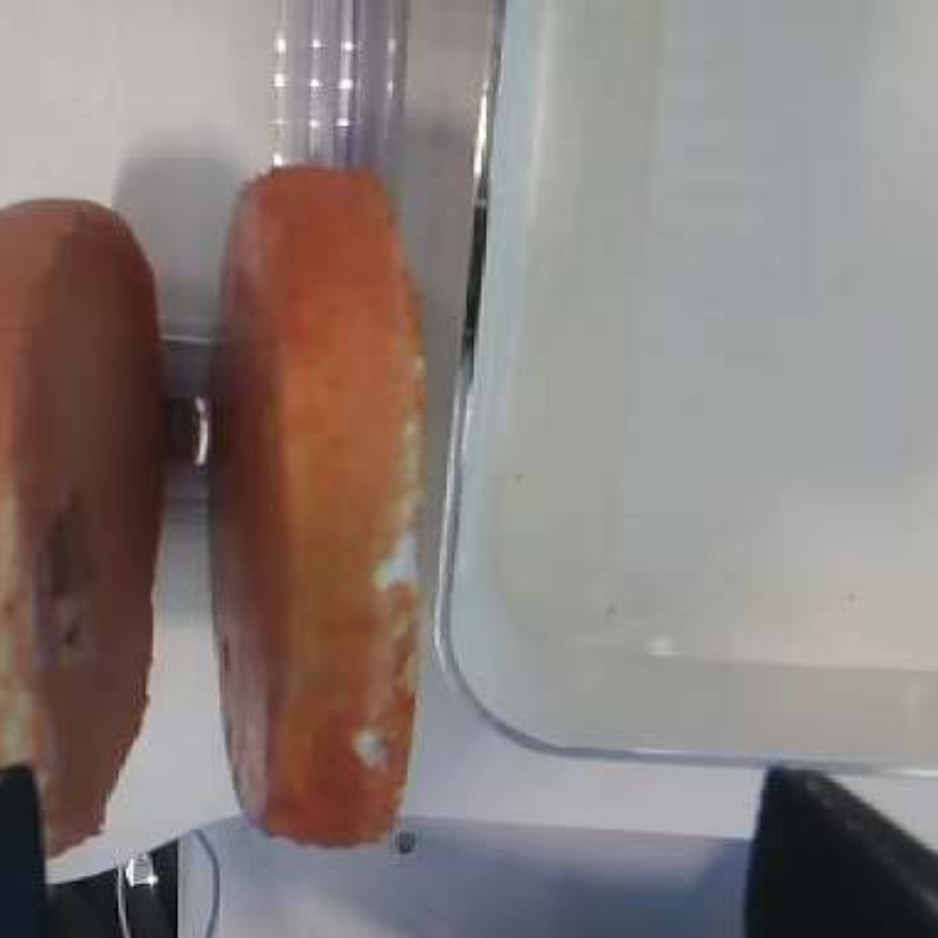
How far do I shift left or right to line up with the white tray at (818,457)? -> Right: 8.3 cm.
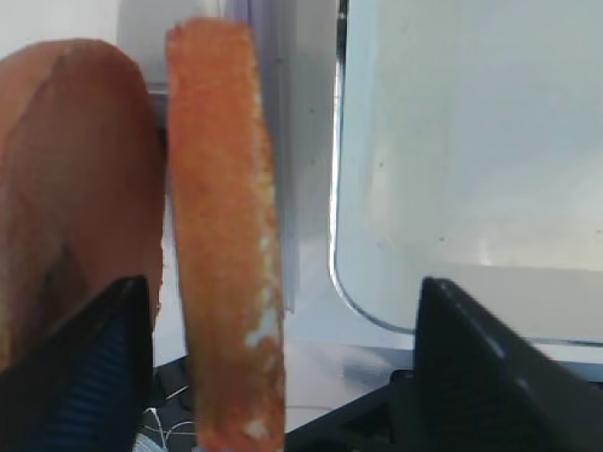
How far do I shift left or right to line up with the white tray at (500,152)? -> Right: 6.7 cm.
